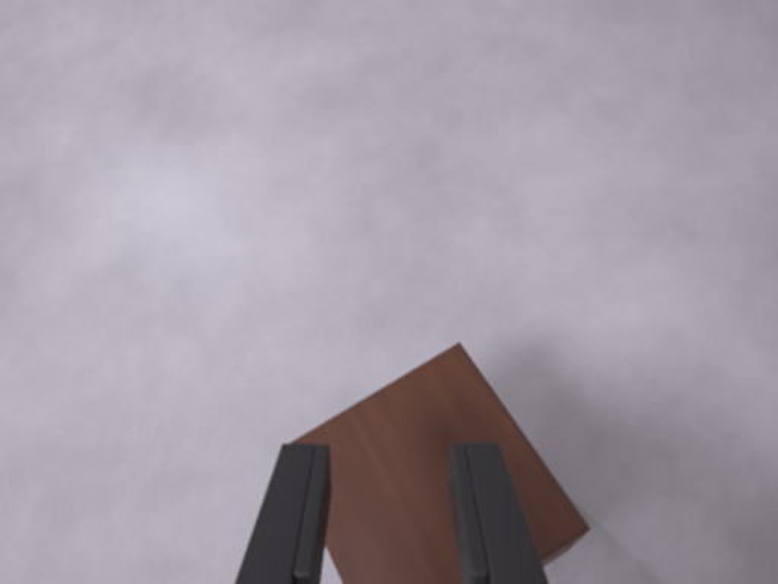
<question>Lateral offset direction of pixel <5, 61> relative to the TCP: left or right?
A: left
B: right</question>
<answer>A: left</answer>
<question>Lateral offset direction of pixel <216, 379> relative to the TCP: left or right?
A: right
B: left</question>
<answer>B: left</answer>
<question>Determine the vertical component, in the gripper camera image, of the cube's offset from the gripper's pointing line.
A: 1 inch down
B: 1 inch up</question>
<answer>A: 1 inch down</answer>
<question>For the tool to point directly at pixel <5, 61>, does it move up or down in the camera picture?
A: up
B: down</question>
<answer>A: up</answer>
<question>In a straight line, how far is pixel <394, 318> from the fingertips?
A: 12 inches
B: 20 inches
C: 5 inches
D: 8 inches</question>
<answer>C: 5 inches</answer>
